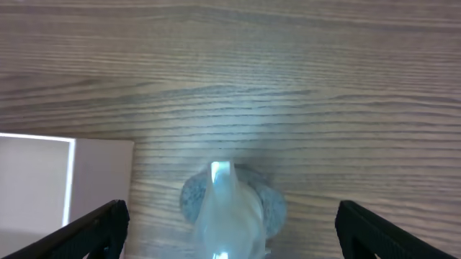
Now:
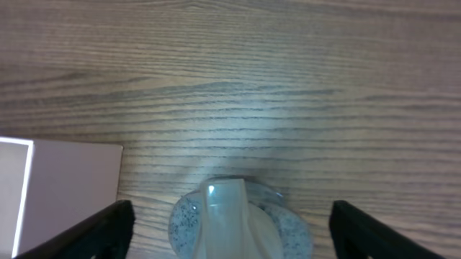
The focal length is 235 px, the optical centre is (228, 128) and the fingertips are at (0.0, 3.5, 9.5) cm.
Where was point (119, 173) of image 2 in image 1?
[132, 164]
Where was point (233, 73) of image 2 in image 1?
[226, 77]
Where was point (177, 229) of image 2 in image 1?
[186, 202]
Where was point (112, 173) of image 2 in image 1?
[125, 165]
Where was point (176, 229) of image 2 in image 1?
[185, 202]
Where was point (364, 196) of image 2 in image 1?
[335, 177]
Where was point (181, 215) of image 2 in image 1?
[189, 192]
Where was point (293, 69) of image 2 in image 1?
[276, 73]
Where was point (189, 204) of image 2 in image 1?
[195, 184]
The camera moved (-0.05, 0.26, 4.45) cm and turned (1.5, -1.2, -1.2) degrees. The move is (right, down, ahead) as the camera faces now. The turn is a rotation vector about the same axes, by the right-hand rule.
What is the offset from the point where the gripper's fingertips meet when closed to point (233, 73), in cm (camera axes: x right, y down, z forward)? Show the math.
In image 1: (226, 77)
Lens distortion: small, but the shift is too small to rely on once the turn is undone
Depth by eye ≈ 23.9 cm
Right of the camera = (x - centre x) · depth / focal length = (233 - 228) · 23.9 / 235 = 0.5 cm
Down from the camera = (y - centre y) · depth / focal length = (73 - 128) · 23.9 / 235 = -5.6 cm
Offset = (right, down, depth) - fingertips = (0.5, -5.6, 23.9) - (0.0, 3.5, 9.5) = (0.5, -9.1, 14.4) cm
Between the fingers? no
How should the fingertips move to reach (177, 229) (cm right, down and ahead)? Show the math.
In image 1: (186, 202)
Lens distortion: small
Without the rotation = (186, 202) rotated by (-1.5, 1.2, 1.2) degrees = (189, 208)
Shift in y = 208 - 229 = -21 px
Pixels from centre = 208 - 128 = 80 px
Depth = (focal length · move down - pixels from centre · move ahead) / shift = (235 · 0.26 - 80 · 4.45) / (-21) = (61.1 - 356) / (-21) = -294.9 / (-21) = 14.0 cm
Right of the camera = (x - centre x) · depth / focal length = (177 - 228) · 14.0 / 235 = -3.0 cm
Down from the camera = (y - centre y) · depth / focal length = (229 - 128) · 14.0 / 235 = 6.0 cm
Offset = (right, down, depth) - fingertips = (-3.0, 6.0, 14.0) - (0.0, 3.5, 9.5) = (-3.0, 2.5, 4.5) cm
Between the fingers? no
